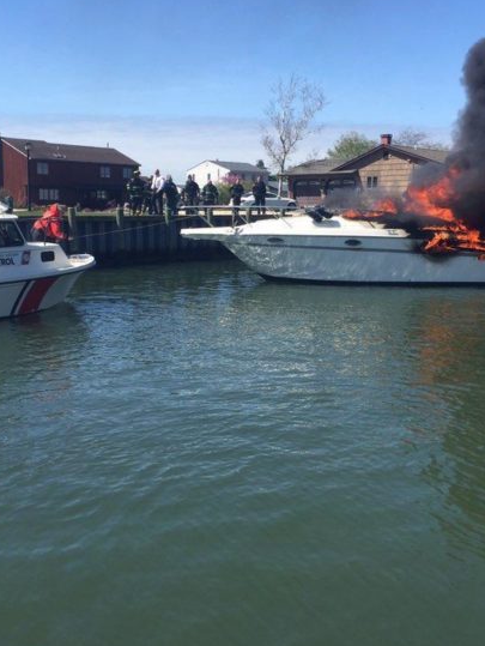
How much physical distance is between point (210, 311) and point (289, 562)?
12293 mm

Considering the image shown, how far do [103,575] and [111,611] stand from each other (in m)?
0.50

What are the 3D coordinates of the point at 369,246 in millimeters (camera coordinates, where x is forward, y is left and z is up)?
(22093, -4173, 2528)

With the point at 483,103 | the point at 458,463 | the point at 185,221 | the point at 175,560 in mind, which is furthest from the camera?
the point at 185,221

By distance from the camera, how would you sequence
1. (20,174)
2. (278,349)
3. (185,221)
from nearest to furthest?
(278,349), (185,221), (20,174)

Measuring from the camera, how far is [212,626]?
5218 millimetres

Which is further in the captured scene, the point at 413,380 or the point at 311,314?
the point at 311,314

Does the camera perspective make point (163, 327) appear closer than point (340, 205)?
Yes

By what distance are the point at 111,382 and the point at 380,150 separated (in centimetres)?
3231

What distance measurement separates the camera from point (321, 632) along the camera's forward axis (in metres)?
5.16

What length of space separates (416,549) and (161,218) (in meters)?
25.6

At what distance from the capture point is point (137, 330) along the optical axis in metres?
15.5

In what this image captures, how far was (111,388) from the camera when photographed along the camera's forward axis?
35.7 feet

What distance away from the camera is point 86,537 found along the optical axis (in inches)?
253

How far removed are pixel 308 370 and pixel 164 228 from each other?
63.1 feet

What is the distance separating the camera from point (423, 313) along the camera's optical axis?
17958mm

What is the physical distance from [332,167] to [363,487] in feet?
124

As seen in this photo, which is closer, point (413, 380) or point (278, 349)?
point (413, 380)

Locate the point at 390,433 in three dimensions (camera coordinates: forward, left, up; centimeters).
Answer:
(904, -197, -146)

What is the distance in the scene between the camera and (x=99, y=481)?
7.52 m

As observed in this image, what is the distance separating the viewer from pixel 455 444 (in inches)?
346

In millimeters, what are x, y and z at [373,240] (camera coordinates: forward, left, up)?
(22023, -4279, 2717)

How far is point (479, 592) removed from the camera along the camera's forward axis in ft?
18.6
